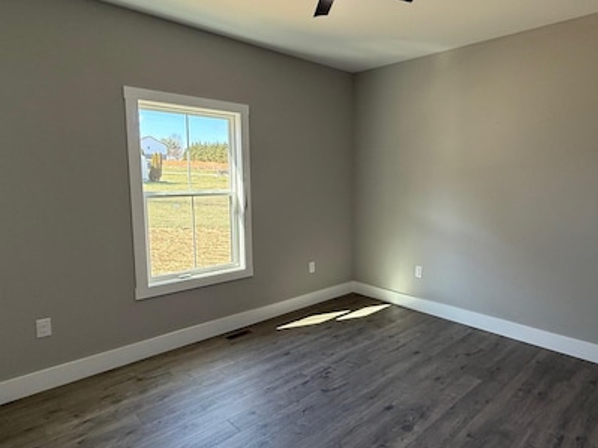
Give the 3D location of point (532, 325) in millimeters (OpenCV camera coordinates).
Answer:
(2020, 873, 3039)

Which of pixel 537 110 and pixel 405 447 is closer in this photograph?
pixel 405 447

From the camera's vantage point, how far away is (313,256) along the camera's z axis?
4326mm

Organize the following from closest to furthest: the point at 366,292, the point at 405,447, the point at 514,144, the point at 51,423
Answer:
1. the point at 405,447
2. the point at 51,423
3. the point at 514,144
4. the point at 366,292

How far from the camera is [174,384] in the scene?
2863mm

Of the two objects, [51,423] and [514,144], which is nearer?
[51,423]

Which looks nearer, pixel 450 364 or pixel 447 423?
pixel 447 423

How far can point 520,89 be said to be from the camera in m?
2.96

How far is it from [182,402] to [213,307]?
3.51 feet

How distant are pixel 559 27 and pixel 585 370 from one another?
8.61 ft

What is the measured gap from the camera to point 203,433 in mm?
2301

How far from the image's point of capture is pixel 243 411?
2479 mm

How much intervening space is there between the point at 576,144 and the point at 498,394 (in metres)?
1.95

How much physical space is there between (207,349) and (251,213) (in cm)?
126

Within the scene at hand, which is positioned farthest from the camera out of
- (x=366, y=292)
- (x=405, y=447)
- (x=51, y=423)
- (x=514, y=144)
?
(x=366, y=292)

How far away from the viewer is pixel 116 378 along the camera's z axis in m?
3.00

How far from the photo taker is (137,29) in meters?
3.03

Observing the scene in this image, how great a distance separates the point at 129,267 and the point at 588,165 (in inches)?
141

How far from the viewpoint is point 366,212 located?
4.48 m

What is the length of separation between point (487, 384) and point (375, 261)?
2.08 m

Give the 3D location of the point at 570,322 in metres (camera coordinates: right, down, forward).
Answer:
(2.19, 0.80, 2.80)

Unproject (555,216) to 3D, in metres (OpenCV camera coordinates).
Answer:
(2.09, -0.06, 2.83)

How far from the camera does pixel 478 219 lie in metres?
3.36
